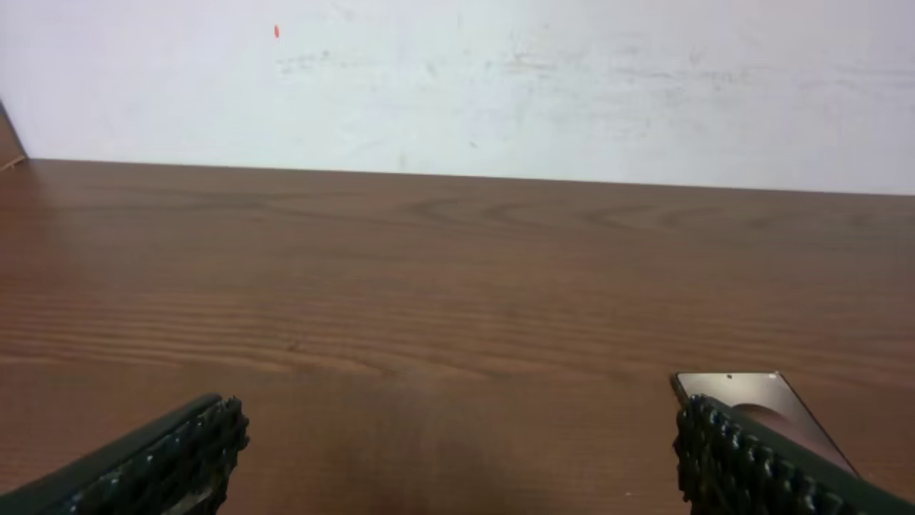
Q: From the jaws, how far left or right is the phone @ 754,392?
A: 20 centimetres to the right, roughly.
Q: Along the line the hand is pointing, how far ahead of the fingertips does the phone @ 754,392 lie?
A: The phone @ 754,392: 17 centimetres.
